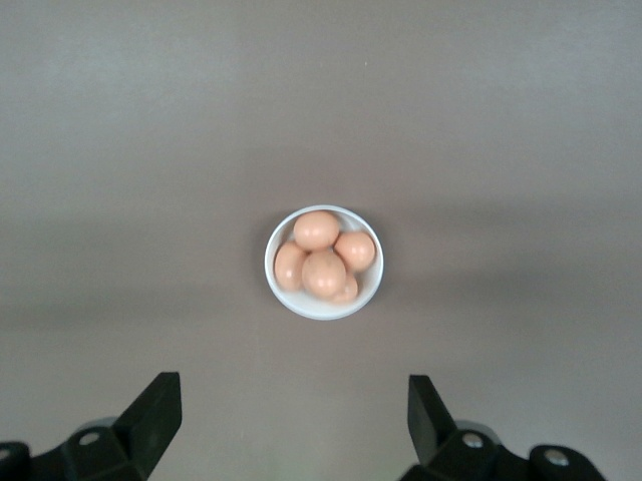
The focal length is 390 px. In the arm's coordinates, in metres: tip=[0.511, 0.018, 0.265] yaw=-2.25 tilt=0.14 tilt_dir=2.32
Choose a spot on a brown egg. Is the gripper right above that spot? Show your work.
Brown egg: pixel (315, 227)
Where the gripper would land: (314, 245)
Error right in the image ≈ 0.002 m
Error up in the image ≈ 0.017 m
Image right, in the arm's axes = (cos(yaw), sin(yaw)) = (cos(-2.25), sin(-2.25)) = (-0.628, -0.778)
Image up, in the arm's axes = (-sin(yaw), cos(yaw)) = (0.778, -0.628)
Move = error right × image right + error up × image up = 0.002 × (-0.628, -0.778) + 0.017 × (0.778, -0.628) = (0.012, -0.012) m
New position = tip + move = (0.511, 0.018) + (0.012, -0.012) = (0.523, 0.006) m
Length of the move = √(0.012² + (-0.012)²) = 0.017 m
Lined up (within 0.02 m)? 0.017 < 0.02, so yes
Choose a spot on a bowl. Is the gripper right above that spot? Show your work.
Bowl: pixel (302, 303)
Where the gripper would land: (314, 245)
Error right in the image ≈ -0.014 m
Error up in the image ≈ -0.067 m
Image right, in the arm's axes = (cos(yaw), sin(yaw)) = (cos(-2.25), sin(-2.25)) = (-0.628, -0.778)
Image up, in the arm's axes = (-sin(yaw), cos(yaw)) = (0.778, -0.628)
Move = error right × image right + error up × image up = -0.014 × (-0.628, -0.778) + (-0.067) × (0.778, -0.628) = (-0.043, 0.053) m
New position = tip + move = (0.511, 0.018) + (-0.043, 0.053) = (0.468, 0.071) m
Length of the move = √((-0.043)² + 0.053²) = 0.068 m
Lined up (within 0.02 m)? 0.068 ≥ 0.02, so no
